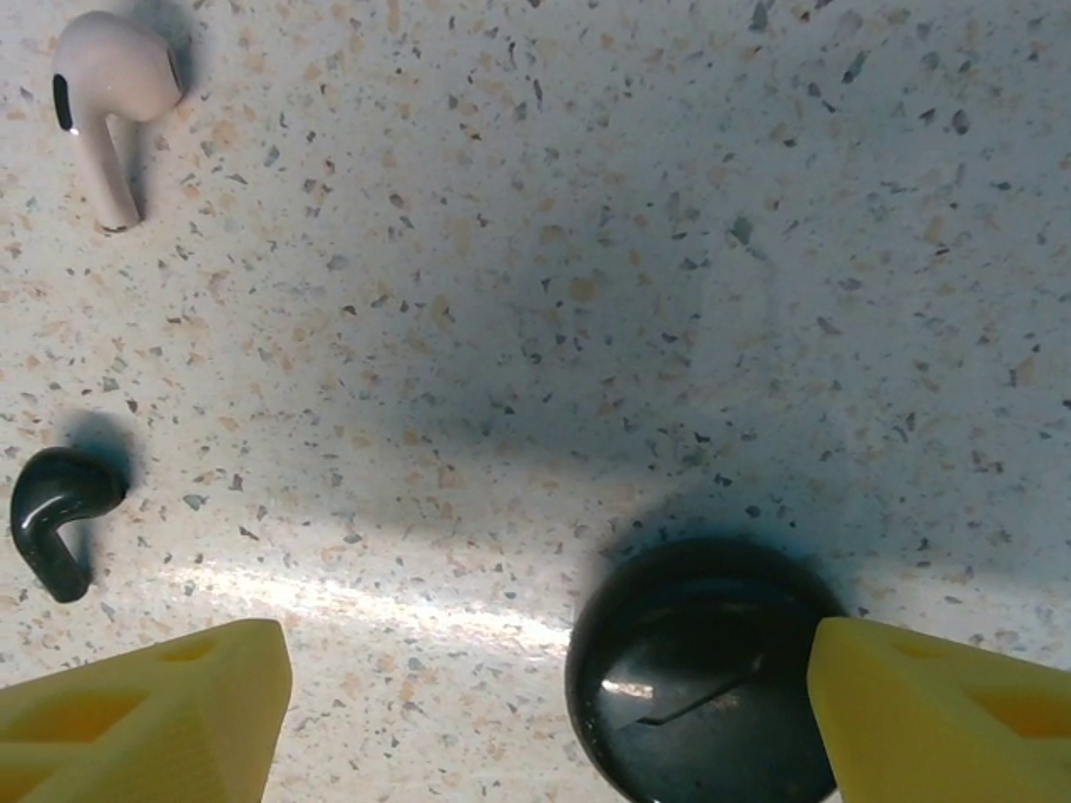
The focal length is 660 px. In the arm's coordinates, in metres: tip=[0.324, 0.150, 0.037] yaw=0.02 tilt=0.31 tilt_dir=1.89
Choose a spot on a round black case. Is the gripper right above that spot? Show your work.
Round black case: pixel (703, 693)
Spot straight below the gripper: (560, 574)
Offset right in the picture ≈ 0.024 m
Offset up in the picture ≈ -0.011 m
Picture right, in the arm's axes = (cos(yaw), sin(yaw)) = (cos(0.02), sin(0.02)) = (1.000, 0.020)
Picture up, in the arm's axes = (-sin(yaw), cos(yaw)) = (-0.020, 1.000)
Move = offset right * picture right + offset up * picture up = 0.024 * (1.000, 0.020) + (-0.011) * (-0.020, 1.000) = (0.024, -0.011) m
New position = tip + move = (0.324, 0.150) + (0.024, -0.011) = (0.348, 0.139) m
Length of the move = sqrt(0.024^2 + (-0.011)^2) = 0.026 m
Lined up (within 0.02 m)? 0.026 >= 0.02, so no
